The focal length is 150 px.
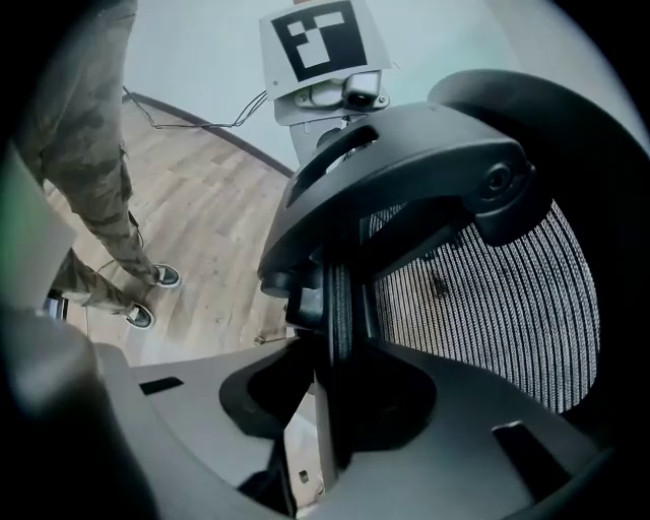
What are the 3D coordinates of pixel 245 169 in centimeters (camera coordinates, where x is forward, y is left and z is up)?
(120.6, 76.1, 84.5)

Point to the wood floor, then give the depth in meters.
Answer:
[213,223], 0.867 meters

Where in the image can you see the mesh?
[488,305]

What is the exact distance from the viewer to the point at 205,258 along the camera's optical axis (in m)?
0.768

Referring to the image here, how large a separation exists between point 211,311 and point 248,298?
8.83 inches

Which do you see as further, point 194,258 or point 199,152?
point 199,152

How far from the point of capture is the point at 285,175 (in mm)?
1541

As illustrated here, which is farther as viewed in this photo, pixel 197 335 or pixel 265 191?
pixel 265 191

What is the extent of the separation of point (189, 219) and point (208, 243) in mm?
211

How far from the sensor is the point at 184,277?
0.654 m

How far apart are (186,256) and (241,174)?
0.877m

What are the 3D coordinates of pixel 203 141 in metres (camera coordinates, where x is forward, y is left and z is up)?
(0.991, 1.162, 1.115)

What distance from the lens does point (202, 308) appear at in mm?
667

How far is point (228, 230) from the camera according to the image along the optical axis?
36.33 inches

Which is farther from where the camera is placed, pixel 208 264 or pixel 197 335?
pixel 208 264

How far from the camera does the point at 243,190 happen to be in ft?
3.657

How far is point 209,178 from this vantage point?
3.093 feet

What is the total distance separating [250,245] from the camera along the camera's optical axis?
0.996 m

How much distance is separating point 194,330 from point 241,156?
152.4 cm
